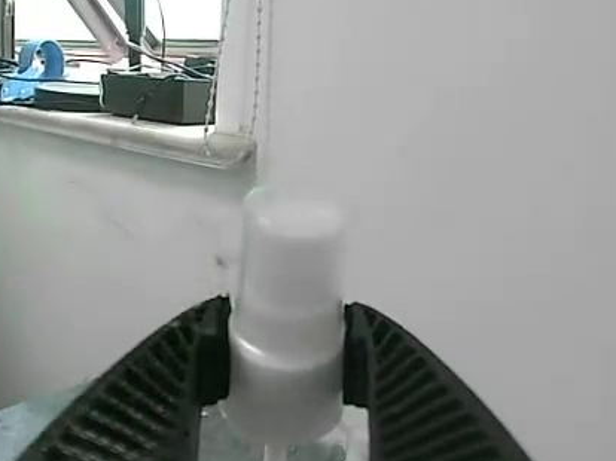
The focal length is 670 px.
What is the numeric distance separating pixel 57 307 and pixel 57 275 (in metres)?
0.047

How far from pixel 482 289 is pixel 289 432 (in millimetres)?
395

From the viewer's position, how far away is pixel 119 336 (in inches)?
33.96

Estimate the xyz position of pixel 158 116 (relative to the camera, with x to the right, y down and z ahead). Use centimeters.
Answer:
(-17.5, -13.3, 77.8)

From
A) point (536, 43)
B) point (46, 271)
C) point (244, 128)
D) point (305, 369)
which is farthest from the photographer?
point (46, 271)

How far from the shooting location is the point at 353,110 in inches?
21.69

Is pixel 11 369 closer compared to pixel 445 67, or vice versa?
pixel 445 67

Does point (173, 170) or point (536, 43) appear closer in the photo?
point (536, 43)

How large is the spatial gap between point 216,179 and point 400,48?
0.256 m

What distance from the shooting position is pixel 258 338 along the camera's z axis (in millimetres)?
119

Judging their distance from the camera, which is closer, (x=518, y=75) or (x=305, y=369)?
(x=305, y=369)

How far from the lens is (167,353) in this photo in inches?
4.29

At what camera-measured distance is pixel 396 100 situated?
20.49 inches

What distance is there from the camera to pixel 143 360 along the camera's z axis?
10.6 centimetres

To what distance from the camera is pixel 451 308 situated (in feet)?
1.699

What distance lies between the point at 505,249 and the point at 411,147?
0.105m

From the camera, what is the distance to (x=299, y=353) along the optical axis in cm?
11.8

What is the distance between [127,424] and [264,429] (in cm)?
3.5

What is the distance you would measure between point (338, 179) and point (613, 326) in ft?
0.794

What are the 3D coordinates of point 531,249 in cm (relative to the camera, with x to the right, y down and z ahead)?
(15.4, 1.2, 46.4)

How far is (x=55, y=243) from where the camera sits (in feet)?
3.118

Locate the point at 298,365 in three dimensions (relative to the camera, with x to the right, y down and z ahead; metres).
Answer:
(-0.002, 0.023, 0.119)

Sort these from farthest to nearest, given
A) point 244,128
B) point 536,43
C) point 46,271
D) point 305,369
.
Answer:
point 46,271, point 244,128, point 536,43, point 305,369
